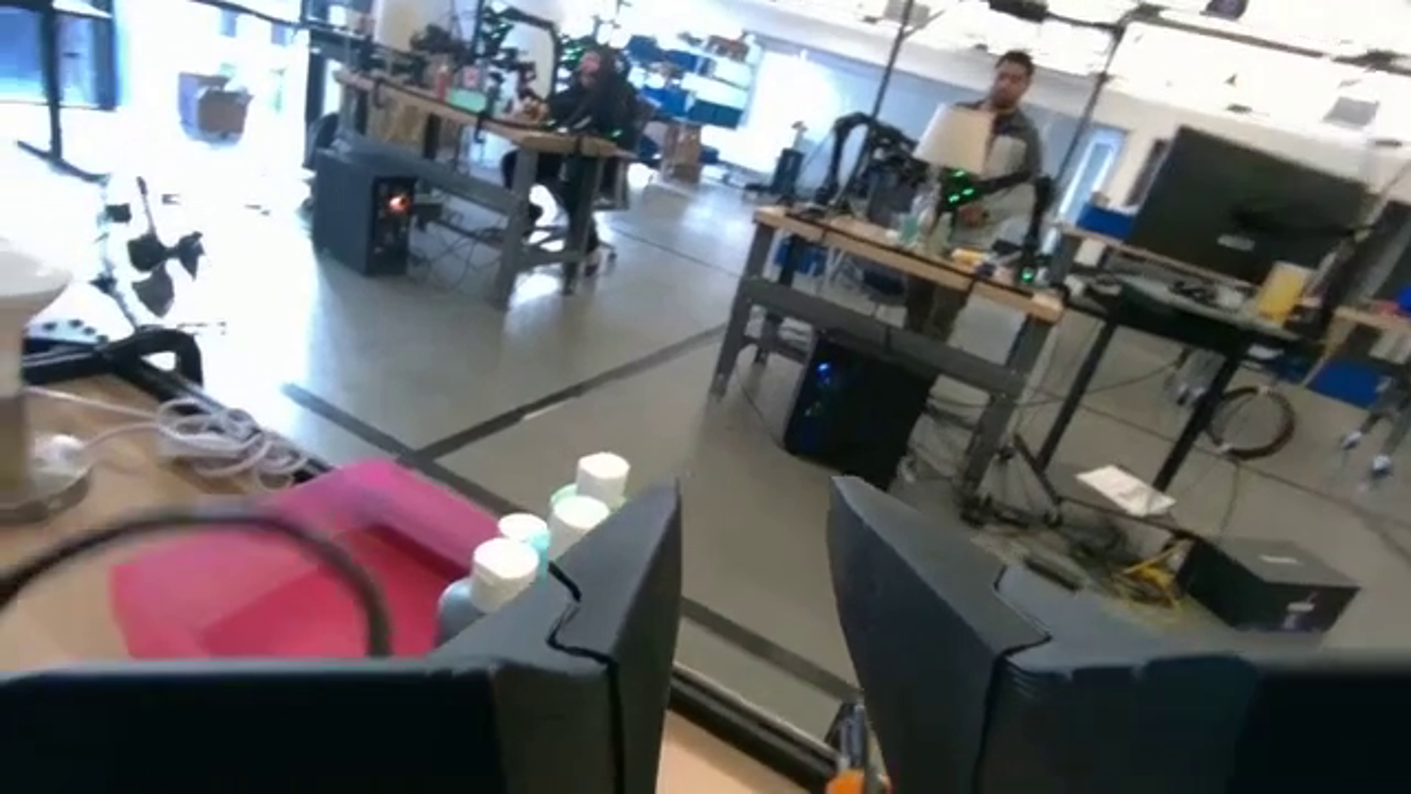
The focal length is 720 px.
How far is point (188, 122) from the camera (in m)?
4.087
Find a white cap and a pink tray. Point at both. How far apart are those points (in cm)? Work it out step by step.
White cap: at (580, 510), depth: about 35.6 cm
Pink tray: at (223, 594), depth: about 43.6 cm
Gap across the image: about 24.2 cm
Depth gap = 43.6 - 35.6 = 8.0 cm
Straight-line distance = sqrt(gap across the image^2 + depth gap^2) = sqrt(24.2^2 + 8.0^2) = 25.5 cm
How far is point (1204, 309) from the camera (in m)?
2.545
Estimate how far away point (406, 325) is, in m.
3.075
